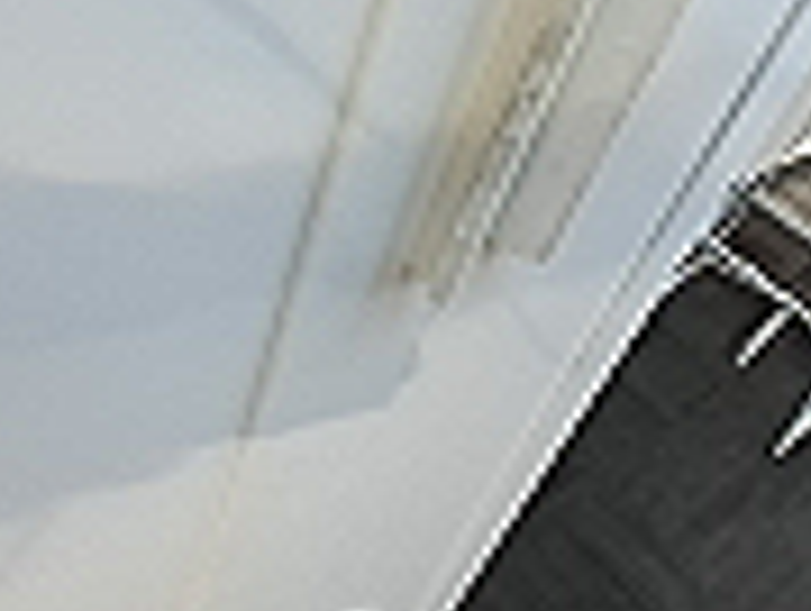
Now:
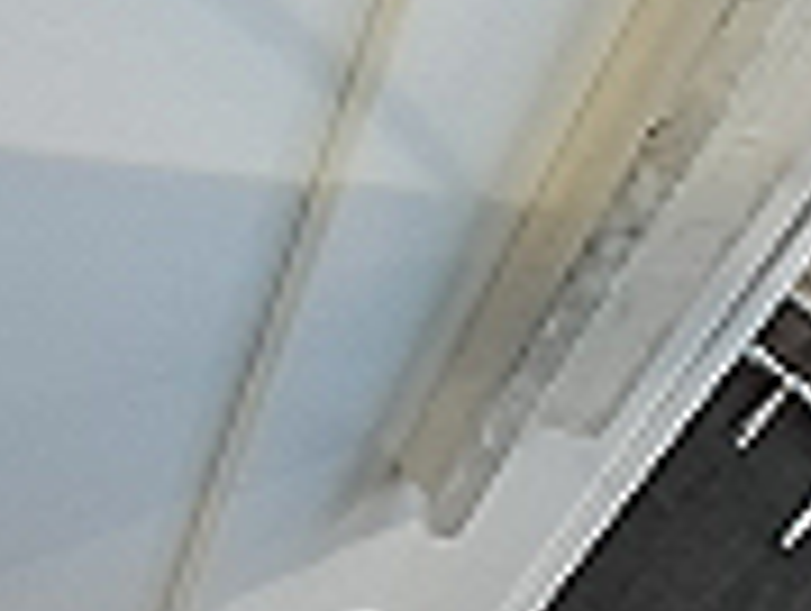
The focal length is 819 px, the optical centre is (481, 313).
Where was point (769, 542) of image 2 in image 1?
[763, 451]
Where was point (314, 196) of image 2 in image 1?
[354, 70]
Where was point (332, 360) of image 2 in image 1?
[365, 179]
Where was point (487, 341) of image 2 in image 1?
[459, 174]
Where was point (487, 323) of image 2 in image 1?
[459, 163]
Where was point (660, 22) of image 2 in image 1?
out of view
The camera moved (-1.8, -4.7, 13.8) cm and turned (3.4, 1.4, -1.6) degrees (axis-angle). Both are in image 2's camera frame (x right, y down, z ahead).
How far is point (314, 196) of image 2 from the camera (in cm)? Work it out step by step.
Same point in image 1: (354, 70)
Lens distortion: small
With the camera's turn undone = (354, 70) rotated by (-3.4, -1.4, 1.6) degrees = (342, 118)
Shift in y = 118 - 196 = -78 px
Pixels from centre = 118 - 313 = -195 px
Depth = (focal length × move down - pixels from centre × move ahead) / shift = (819 × (-4.7) - (-195) × 13.8) / (-78) = (-3849.3 - (-2691)) / (-78) = -1158.3 / (-78) = 14.8 cm
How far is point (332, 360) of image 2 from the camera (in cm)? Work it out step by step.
Same point in image 1: (365, 179)
Lens distortion: small
With the camera's turn undone = (365, 179) rotated by (-3.4, -1.4, 1.6) degrees = (349, 225)
Shift in y = 225 - 360 = -135 px
Pixels from centre = 225 - 313 = -88 px
Depth = (focal length × move down - pixels from centre × move ahead) / shift = (819 × (-4.7) - (-88) × 13.8) / (-135) = (-3849.3 - (-1214.4)) / (-135) = -2634.9 / (-135) = 19.5 cm
